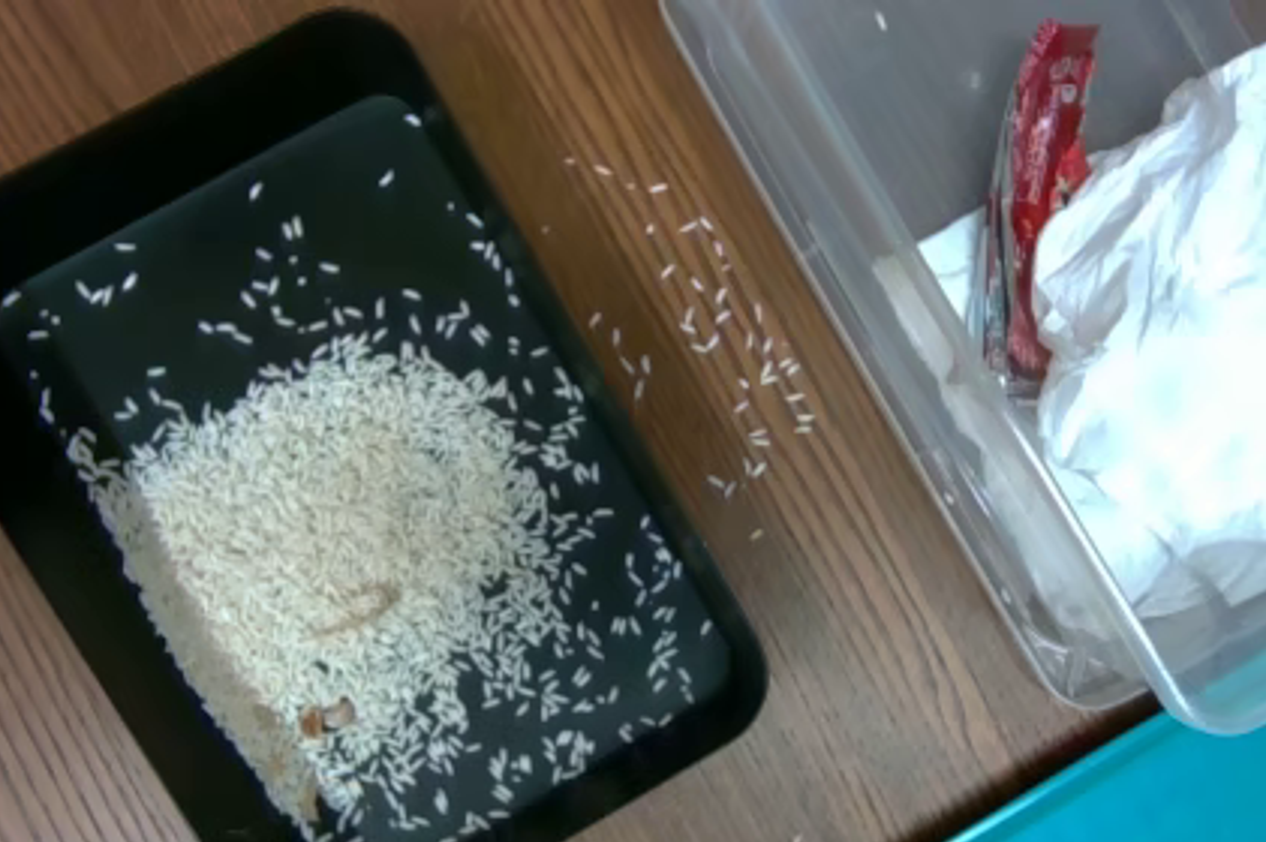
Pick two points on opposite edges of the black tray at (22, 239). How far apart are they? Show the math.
Real span ≈ 19.6 cm
Edge pixels: (70, 634), (574, 335)
Span in pixels = √((574 − 70)² + (634 − 335)²) = 586 px
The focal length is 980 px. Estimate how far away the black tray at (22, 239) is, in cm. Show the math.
Depth = focal length × real span ÷ span in pixels = 980 × 19.6 ÷ 586 = 32.8 cm
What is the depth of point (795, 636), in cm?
36.3
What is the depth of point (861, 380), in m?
0.364
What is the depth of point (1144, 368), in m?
0.325
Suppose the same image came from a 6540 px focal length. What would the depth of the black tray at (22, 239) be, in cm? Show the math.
Depth = focal length × real span ÷ span in pixels = 6540 × 19.6 ÷ 586 = 218.7 cm
